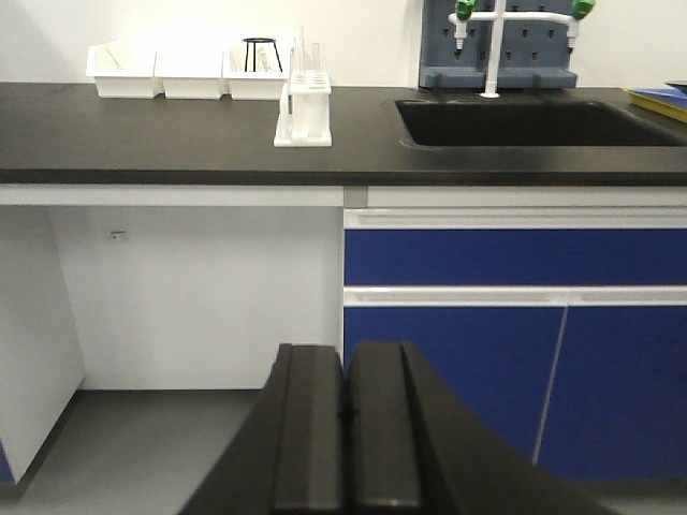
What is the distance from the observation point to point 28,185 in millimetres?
806

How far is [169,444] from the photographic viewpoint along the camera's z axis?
130.4 cm

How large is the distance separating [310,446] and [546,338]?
951mm

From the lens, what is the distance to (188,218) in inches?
48.77

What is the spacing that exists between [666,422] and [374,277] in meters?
0.649

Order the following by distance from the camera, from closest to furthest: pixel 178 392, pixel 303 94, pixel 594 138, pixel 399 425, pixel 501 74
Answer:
pixel 399 425 → pixel 303 94 → pixel 594 138 → pixel 501 74 → pixel 178 392

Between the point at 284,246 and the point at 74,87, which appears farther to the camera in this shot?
the point at 74,87

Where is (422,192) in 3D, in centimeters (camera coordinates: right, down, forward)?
(12.5, -7.2, 82.6)

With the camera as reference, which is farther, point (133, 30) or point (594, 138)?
point (133, 30)

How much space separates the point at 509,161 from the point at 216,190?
0.465 metres

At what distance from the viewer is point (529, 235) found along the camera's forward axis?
867 millimetres

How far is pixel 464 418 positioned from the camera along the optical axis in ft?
0.279

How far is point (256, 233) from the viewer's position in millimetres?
1256

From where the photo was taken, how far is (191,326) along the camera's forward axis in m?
1.360

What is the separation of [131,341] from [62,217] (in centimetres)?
36.1

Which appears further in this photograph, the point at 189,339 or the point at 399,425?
the point at 189,339

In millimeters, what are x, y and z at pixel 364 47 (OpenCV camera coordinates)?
(60, -518, 1441)

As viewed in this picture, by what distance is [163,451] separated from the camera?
1.284 meters

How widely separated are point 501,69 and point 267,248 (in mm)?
774

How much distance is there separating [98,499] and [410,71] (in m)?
1.293

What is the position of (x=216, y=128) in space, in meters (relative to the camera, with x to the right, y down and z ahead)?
(-0.242, -0.213, 1.024)

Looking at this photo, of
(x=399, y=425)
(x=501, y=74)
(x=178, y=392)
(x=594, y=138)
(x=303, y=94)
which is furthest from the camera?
(x=178, y=392)

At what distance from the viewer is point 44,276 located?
3.968 feet
